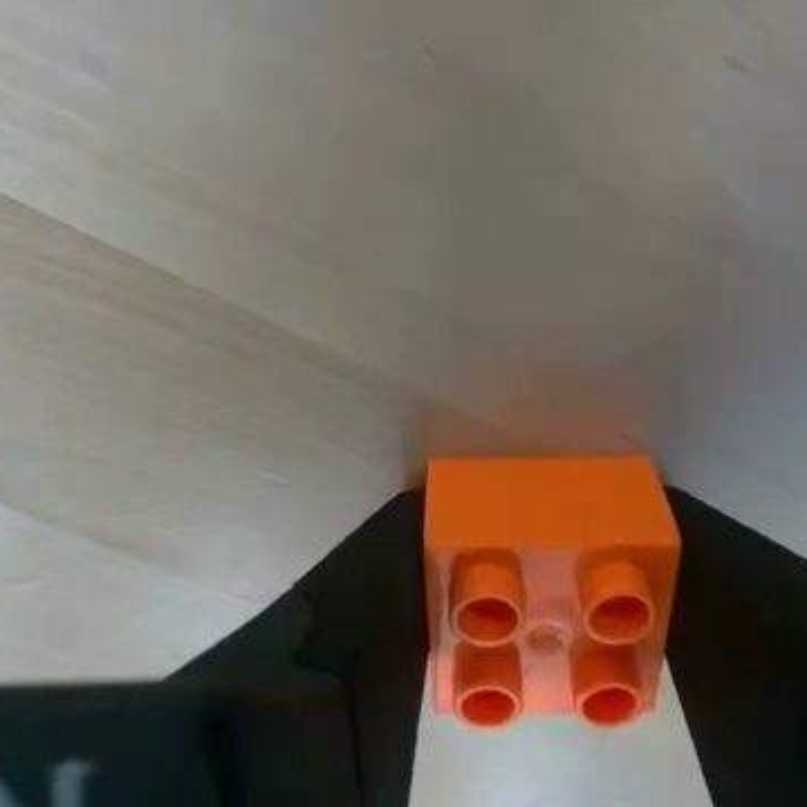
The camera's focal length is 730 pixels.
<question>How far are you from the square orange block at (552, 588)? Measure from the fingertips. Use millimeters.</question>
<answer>22</answer>
